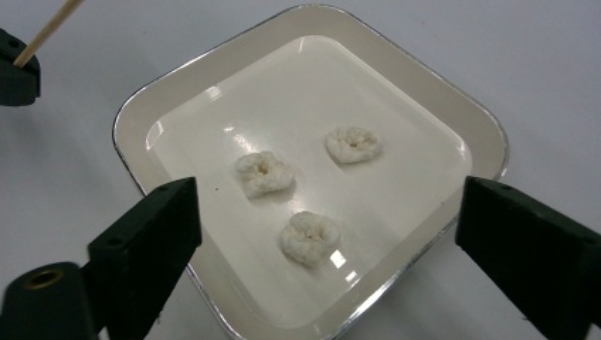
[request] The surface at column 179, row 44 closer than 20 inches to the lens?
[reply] Yes.
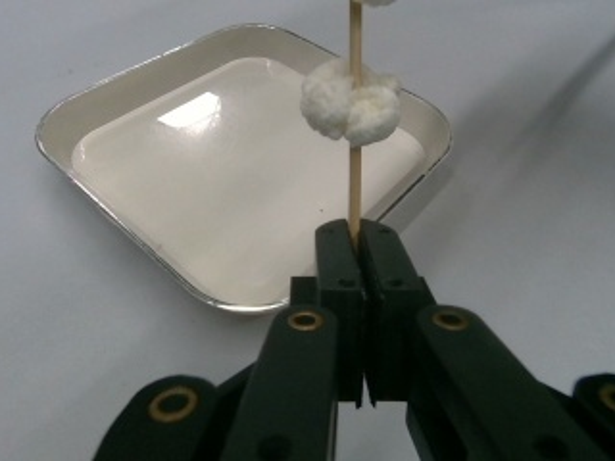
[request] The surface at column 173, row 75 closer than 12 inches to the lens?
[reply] Yes.
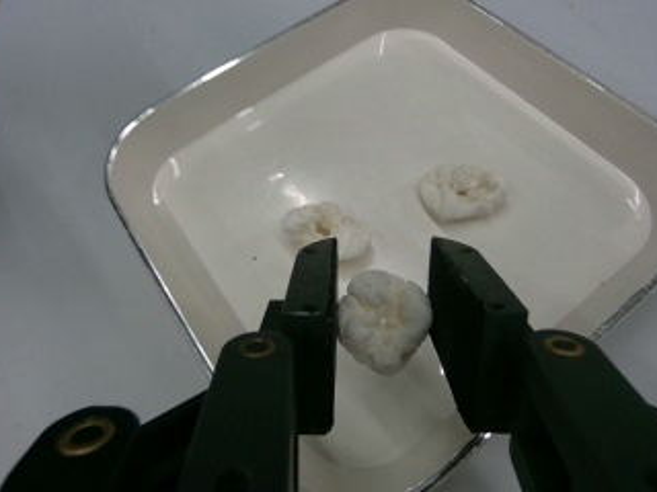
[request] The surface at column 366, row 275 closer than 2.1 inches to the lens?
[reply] No.
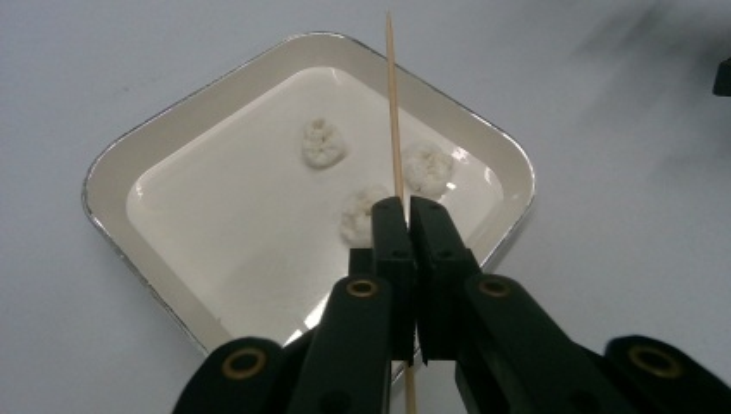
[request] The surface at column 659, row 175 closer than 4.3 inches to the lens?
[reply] No.
